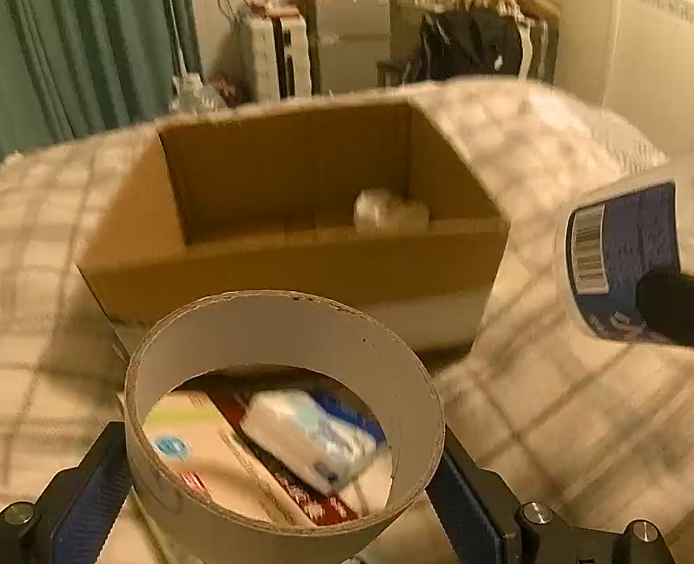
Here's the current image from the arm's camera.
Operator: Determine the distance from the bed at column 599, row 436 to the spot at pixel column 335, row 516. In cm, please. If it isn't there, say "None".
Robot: Looks like 12.5 centimetres.
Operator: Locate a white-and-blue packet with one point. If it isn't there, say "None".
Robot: column 312, row 440
